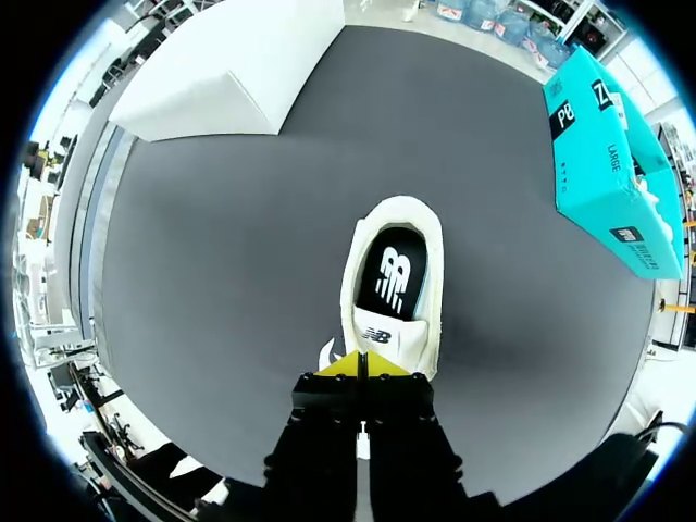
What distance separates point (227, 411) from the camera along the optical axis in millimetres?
262

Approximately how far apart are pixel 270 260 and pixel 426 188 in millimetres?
203

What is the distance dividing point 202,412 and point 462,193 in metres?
0.53

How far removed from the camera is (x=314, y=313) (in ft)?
0.83

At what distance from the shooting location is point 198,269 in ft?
0.86

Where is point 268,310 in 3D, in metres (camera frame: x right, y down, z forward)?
(-0.117, 0.052, 0.257)

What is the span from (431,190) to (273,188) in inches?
7.51

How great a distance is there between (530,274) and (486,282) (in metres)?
0.07

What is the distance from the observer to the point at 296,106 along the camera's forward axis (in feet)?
0.83

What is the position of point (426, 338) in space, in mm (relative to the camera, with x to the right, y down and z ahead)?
(43, 50, 150)

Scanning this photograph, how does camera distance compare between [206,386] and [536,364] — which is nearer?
[536,364]

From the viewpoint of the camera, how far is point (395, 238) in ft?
0.70

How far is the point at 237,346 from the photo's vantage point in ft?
0.85

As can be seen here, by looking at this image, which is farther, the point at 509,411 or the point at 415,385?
the point at 509,411

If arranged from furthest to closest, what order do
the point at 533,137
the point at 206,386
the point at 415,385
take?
1. the point at 206,386
2. the point at 533,137
3. the point at 415,385

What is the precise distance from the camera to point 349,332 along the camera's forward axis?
16.2 cm

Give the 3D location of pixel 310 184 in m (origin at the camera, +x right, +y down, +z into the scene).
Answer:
(-0.064, -0.099, 0.254)

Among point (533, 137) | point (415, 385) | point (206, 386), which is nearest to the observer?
point (415, 385)

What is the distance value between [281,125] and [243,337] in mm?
287

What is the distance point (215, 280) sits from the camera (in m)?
0.26

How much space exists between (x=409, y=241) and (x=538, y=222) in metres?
0.20

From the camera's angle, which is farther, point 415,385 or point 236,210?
point 236,210

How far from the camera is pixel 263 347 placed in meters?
0.26
